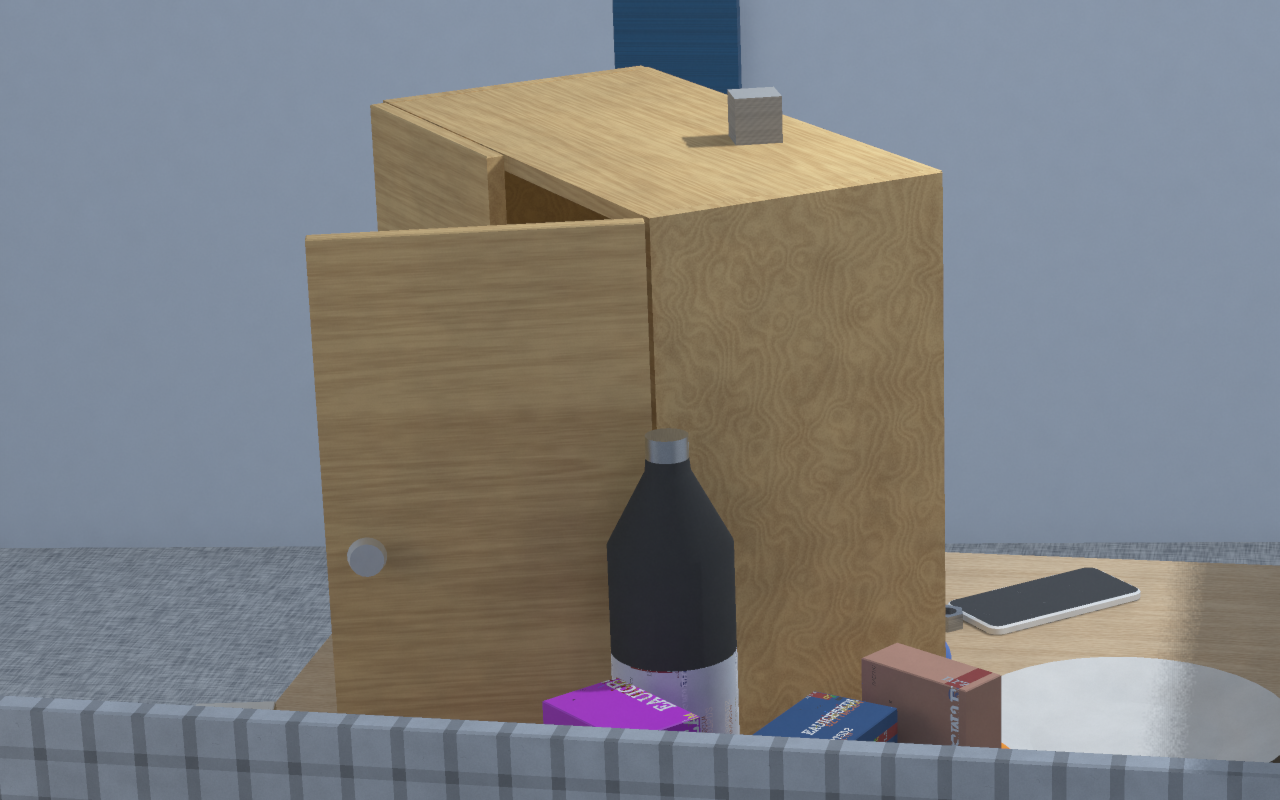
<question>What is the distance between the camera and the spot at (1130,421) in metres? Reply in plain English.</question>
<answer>Somewhere near 5.19 metres.</answer>
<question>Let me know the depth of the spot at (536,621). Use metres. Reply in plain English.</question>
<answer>It's about 2.23 metres away.</answer>
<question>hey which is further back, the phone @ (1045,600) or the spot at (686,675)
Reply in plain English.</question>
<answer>It would be the phone @ (1045,600).</answer>
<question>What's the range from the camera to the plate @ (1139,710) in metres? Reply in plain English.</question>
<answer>It's 2.44 metres away.</answer>
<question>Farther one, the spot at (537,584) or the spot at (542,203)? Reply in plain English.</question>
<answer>I think the spot at (542,203).</answer>
